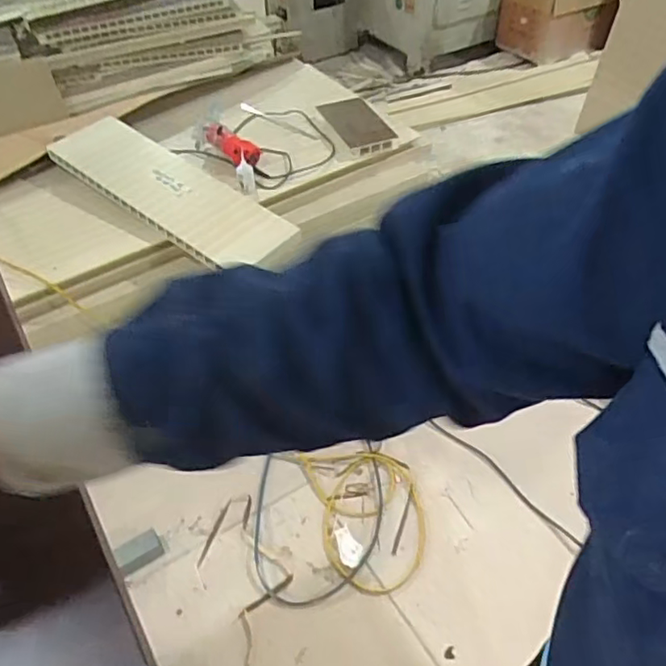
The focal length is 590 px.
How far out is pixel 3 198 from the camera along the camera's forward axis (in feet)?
5.193

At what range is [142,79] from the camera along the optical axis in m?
2.297

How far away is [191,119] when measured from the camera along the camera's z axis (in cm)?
196.2

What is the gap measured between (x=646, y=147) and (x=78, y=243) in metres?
1.547

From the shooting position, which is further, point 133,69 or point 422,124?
point 422,124

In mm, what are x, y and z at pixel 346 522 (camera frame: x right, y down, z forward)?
(31, 440, 1355)

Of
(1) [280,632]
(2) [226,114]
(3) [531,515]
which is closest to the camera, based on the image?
(1) [280,632]

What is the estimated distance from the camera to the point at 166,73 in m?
2.326

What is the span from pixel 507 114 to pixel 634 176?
2.735 meters

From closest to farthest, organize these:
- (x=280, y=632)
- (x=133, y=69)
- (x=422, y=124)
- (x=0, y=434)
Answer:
(x=0, y=434), (x=280, y=632), (x=133, y=69), (x=422, y=124)

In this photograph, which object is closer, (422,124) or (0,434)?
(0,434)

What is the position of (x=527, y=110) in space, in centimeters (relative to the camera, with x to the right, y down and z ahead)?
(87.7, -100.1, 263.6)

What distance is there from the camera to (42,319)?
1429 mm

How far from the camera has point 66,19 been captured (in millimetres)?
2118

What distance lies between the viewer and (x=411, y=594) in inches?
50.05

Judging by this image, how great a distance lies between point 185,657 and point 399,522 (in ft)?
1.746

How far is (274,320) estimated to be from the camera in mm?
300

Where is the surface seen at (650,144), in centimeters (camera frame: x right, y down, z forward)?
(11.7, -6.9, 21.6)

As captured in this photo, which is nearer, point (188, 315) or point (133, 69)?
point (188, 315)

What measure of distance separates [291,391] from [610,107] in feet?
7.133

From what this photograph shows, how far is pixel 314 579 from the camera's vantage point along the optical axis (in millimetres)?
1287

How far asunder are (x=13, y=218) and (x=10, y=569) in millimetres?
1437

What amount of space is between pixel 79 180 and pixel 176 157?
0.278 metres
